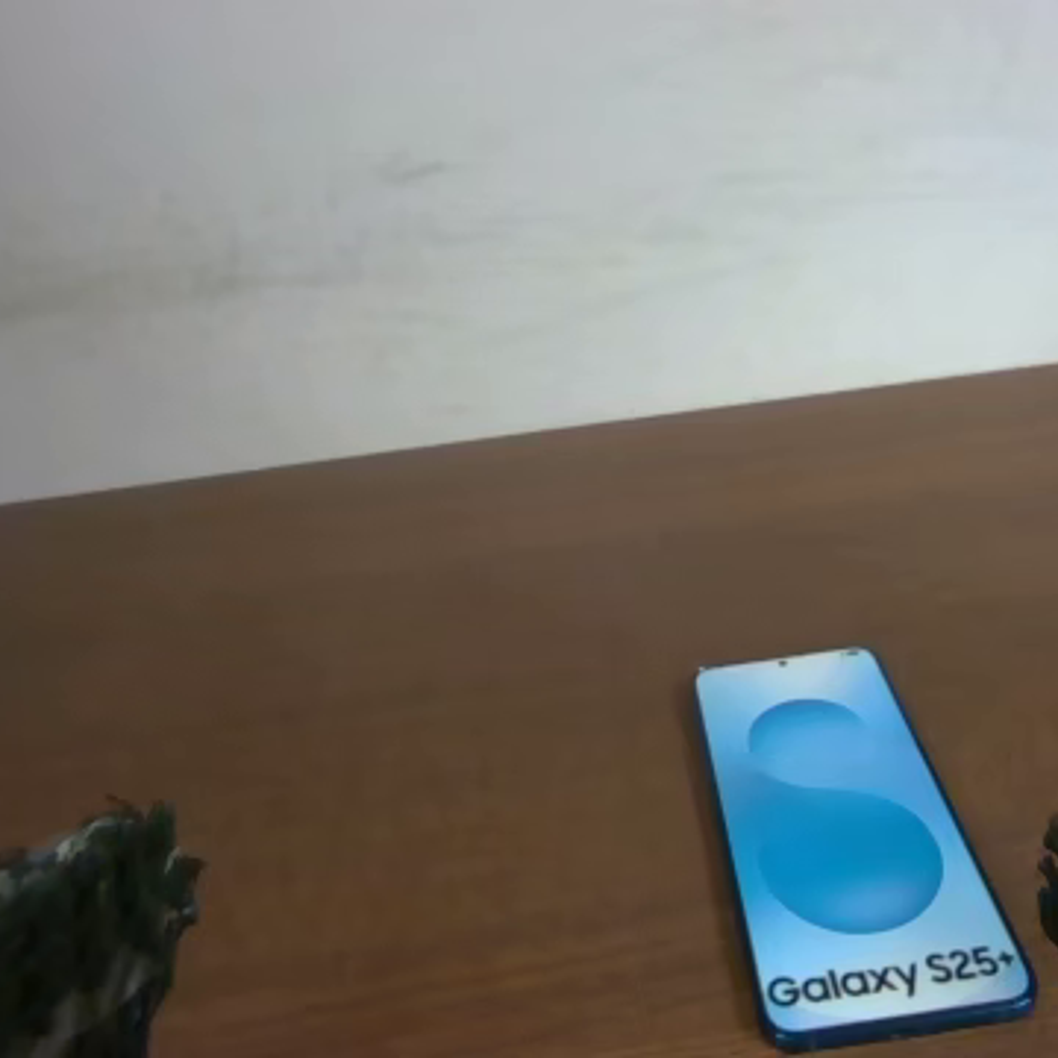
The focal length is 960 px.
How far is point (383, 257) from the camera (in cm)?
57.0
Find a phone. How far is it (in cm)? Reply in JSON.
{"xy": [886, 956], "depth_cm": 26.9}
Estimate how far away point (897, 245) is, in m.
0.601
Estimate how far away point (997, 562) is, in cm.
44.9
